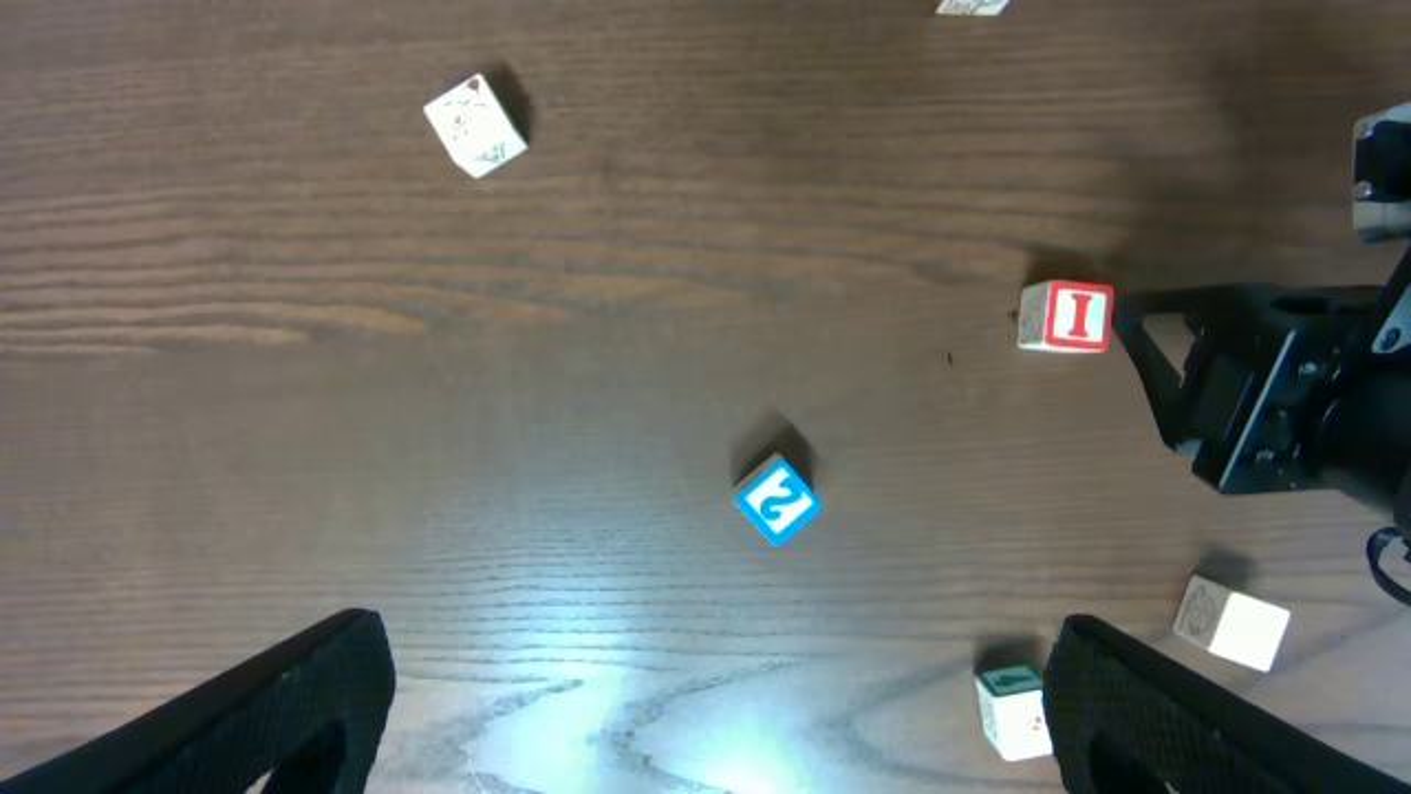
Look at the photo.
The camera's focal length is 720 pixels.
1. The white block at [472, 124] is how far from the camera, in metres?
Roughly 0.319 m
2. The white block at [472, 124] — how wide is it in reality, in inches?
Roughly 1.2 in
